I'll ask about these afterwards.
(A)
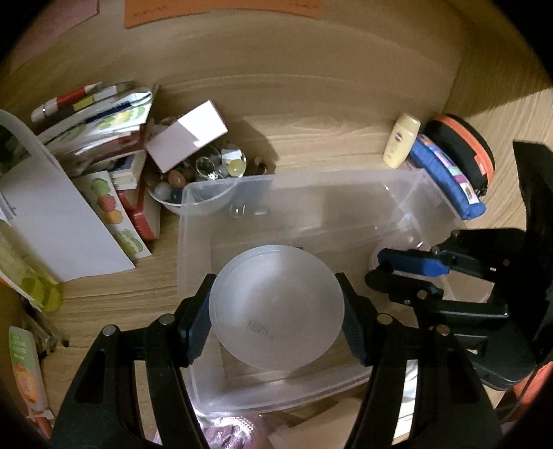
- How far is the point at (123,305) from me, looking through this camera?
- 15.8 centimetres
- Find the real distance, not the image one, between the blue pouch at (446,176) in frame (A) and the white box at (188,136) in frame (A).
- 34.3 centimetres
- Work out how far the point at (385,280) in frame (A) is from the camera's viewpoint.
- 13.2 centimetres
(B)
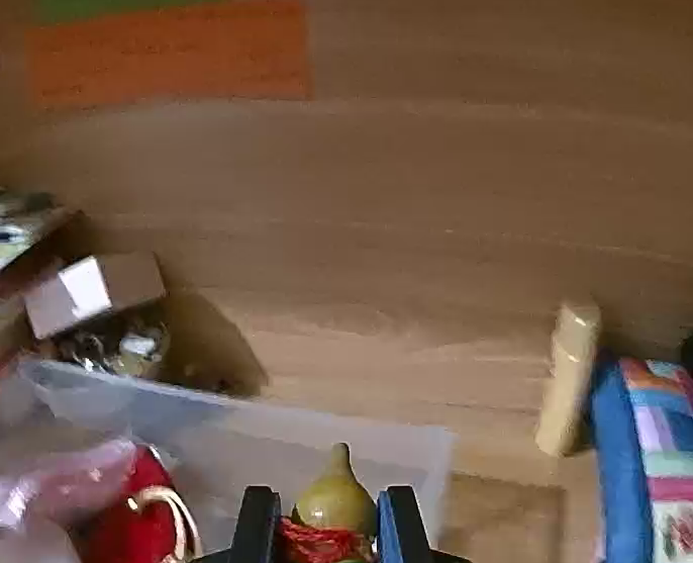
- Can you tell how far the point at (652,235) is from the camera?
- 35.6 centimetres
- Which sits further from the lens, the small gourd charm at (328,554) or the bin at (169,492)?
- the bin
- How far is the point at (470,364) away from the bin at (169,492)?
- 23.0 centimetres
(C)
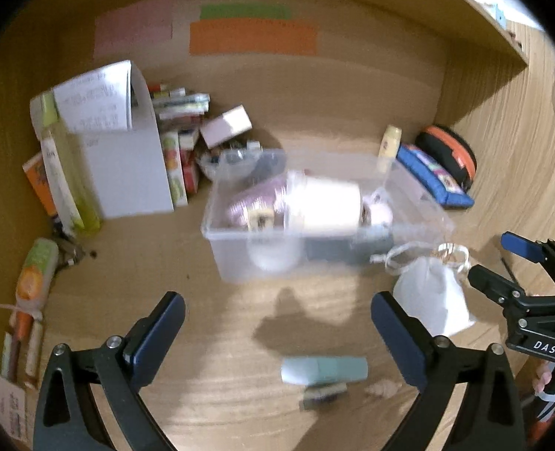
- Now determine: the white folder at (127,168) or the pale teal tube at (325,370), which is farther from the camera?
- the white folder
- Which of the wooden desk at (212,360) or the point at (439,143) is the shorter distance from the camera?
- the wooden desk at (212,360)
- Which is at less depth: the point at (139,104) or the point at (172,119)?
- the point at (139,104)
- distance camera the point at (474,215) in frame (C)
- 34.5 centimetres
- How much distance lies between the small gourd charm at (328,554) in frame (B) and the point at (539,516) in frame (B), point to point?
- 27.3 centimetres
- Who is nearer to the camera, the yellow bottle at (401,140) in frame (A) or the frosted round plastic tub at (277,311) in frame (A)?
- the frosted round plastic tub
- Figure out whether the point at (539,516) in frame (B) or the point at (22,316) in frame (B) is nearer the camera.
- the point at (539,516) in frame (B)
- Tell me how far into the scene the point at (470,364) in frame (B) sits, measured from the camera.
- 41.8 centimetres
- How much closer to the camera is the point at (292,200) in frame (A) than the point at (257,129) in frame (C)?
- 18.3 centimetres
